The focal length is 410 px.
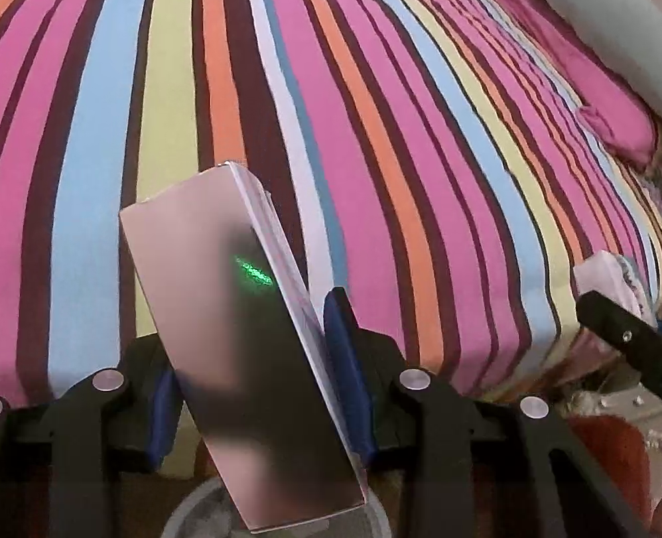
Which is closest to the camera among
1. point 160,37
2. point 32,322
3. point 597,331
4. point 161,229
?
point 161,229

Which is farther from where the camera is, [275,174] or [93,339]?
[275,174]

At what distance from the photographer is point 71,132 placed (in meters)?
0.17

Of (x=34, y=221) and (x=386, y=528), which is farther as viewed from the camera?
(x=386, y=528)

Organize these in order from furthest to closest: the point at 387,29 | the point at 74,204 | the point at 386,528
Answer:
1. the point at 386,528
2. the point at 387,29
3. the point at 74,204

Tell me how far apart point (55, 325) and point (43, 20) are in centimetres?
21.1

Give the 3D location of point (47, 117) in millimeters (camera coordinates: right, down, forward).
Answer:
(-146, -76, 164)

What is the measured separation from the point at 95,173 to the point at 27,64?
9.9 cm

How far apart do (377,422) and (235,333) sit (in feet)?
0.11

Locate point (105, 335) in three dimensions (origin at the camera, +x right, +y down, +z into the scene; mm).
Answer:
(-91, 30, 149)

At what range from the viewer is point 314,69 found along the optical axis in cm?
26.0

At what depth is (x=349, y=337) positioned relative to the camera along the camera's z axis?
9.6 cm

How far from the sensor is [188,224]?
0.280 ft

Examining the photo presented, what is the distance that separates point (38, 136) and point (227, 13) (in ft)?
0.57

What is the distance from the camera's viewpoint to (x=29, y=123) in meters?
0.16

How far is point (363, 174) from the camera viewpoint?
9.10 inches

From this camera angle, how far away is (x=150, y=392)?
0.249ft

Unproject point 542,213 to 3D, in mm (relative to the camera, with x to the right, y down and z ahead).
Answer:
(172, -38, 296)

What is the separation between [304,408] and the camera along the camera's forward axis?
8.3cm

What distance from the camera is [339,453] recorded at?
8.2 cm

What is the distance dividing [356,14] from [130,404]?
36.6cm

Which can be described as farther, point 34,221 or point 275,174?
point 275,174

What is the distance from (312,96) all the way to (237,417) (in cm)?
21.6
